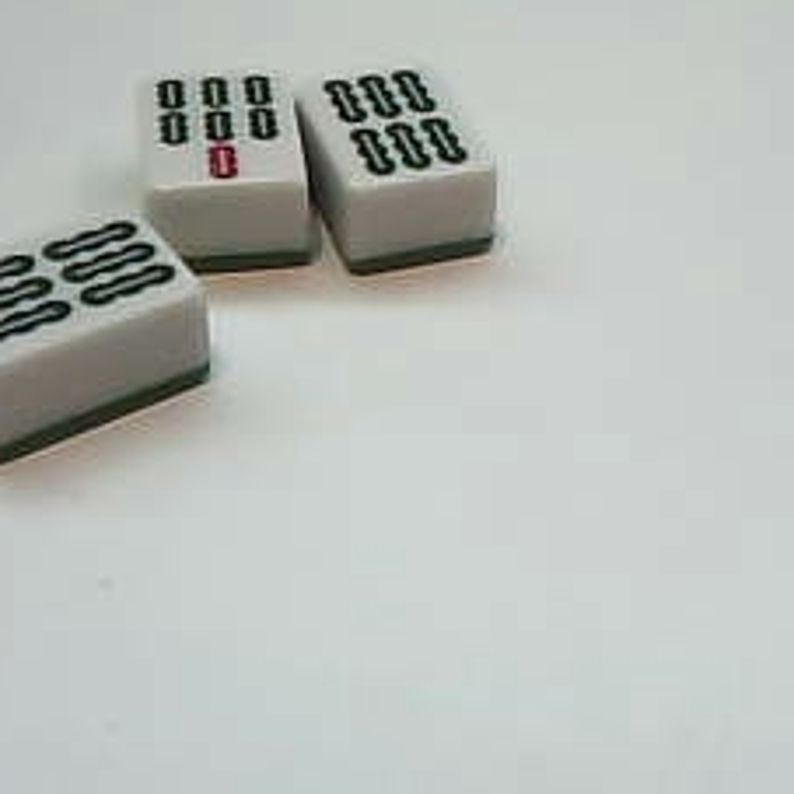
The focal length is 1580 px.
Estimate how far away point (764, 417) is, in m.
0.300
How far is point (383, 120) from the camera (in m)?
0.332
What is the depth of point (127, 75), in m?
0.381
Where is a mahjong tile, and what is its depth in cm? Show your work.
Pixel: (54, 334)
Edges: (28, 240), (101, 422)
Apparent size = sqrt((101 - 28)^2 + (422 - 240)^2) = 196 px
Physical size: about 3.6 cm
Depth = focal length * physical size / apparent size = 1580 * 3.6 / 196 = 29.0 cm
